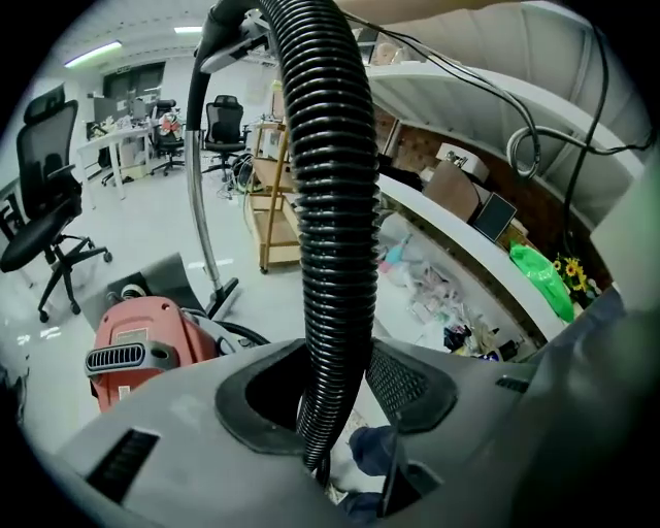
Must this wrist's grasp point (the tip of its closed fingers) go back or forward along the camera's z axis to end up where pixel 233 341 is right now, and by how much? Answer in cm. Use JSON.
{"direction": "forward", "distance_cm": 14.1}

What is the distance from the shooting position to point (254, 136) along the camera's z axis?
1.831 m

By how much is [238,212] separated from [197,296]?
2.713 ft

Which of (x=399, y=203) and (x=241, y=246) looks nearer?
(x=241, y=246)

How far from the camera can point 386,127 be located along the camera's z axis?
3.289ft

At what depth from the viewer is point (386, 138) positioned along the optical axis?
1.037 metres

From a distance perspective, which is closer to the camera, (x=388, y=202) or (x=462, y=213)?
(x=462, y=213)

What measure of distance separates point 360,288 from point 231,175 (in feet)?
6.449

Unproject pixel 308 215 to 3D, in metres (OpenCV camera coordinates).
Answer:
(-0.011, -0.021, 0.067)

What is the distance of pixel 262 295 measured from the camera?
2.312 ft

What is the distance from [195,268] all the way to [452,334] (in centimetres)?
126.8

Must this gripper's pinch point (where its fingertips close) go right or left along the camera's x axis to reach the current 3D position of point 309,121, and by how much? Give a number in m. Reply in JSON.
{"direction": "left", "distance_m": 0.018}

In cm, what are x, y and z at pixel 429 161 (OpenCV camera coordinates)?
(65.2, -69.3, 85.1)

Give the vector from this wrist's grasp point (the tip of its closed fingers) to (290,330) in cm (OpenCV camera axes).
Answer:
(-19.2, 23.5, 51.2)

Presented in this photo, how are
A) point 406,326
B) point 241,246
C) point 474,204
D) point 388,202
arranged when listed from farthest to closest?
point 388,202, point 241,246, point 406,326, point 474,204

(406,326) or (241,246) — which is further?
(241,246)

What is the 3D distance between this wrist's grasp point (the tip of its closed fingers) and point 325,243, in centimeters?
7.6

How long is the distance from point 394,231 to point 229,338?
110.3 cm

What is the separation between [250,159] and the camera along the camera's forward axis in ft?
4.098

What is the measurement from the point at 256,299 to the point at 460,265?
1198 mm

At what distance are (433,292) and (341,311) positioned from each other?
83.5 cm

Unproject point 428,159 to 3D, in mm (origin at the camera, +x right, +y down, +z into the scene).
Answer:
(649, -712, 854)

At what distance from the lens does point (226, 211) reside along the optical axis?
1.130 m

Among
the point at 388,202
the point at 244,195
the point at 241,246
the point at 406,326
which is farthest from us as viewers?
the point at 244,195

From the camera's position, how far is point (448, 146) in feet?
1.727

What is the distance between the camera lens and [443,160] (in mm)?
338

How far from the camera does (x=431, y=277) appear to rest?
31.27 inches
